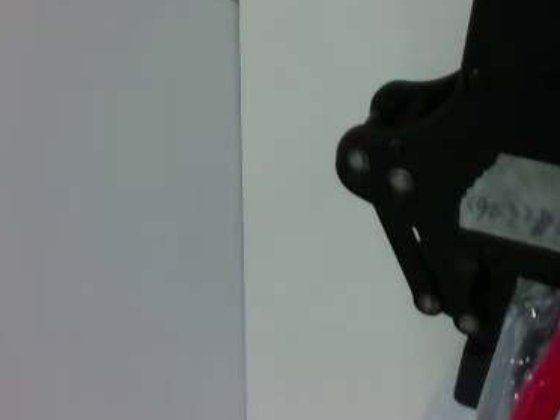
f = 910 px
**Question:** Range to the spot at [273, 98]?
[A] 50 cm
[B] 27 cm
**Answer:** B

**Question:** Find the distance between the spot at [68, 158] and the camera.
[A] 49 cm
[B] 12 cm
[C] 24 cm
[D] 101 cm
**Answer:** C

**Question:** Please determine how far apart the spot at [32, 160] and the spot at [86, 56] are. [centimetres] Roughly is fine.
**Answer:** 4 cm.

